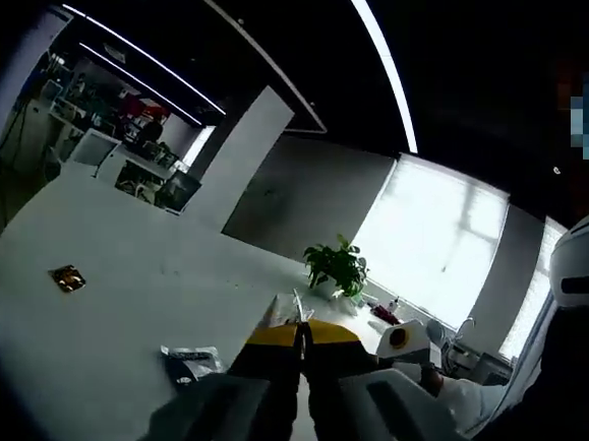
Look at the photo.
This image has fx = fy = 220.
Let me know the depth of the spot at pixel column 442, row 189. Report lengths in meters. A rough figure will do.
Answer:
2.31 meters.
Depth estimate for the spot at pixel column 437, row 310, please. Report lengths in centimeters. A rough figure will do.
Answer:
187 centimeters.
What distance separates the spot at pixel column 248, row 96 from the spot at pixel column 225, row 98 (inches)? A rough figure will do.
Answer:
66 inches.
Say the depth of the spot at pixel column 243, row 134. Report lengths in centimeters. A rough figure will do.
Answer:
277 centimeters.
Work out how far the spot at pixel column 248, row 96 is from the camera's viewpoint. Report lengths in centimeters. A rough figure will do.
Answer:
284 centimeters.
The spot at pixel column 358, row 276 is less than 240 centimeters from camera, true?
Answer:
Yes.
